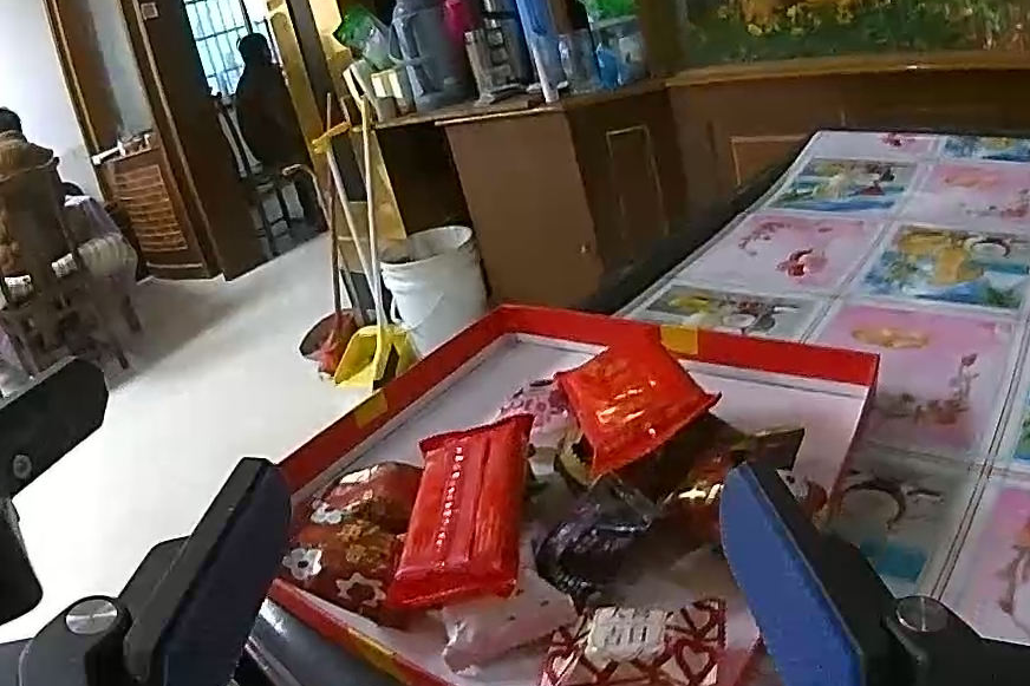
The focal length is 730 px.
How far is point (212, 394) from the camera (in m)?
2.480
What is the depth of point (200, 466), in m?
2.009
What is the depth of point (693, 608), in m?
0.243
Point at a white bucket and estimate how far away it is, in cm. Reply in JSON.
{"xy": [432, 272], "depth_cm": 209.1}
